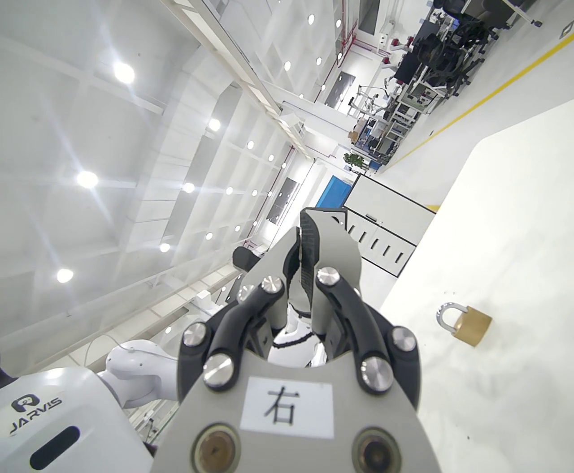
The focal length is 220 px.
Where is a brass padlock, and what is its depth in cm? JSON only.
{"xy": [471, 325], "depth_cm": 25.8}
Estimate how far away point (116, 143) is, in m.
2.686
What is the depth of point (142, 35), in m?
2.334
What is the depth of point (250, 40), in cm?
344.6
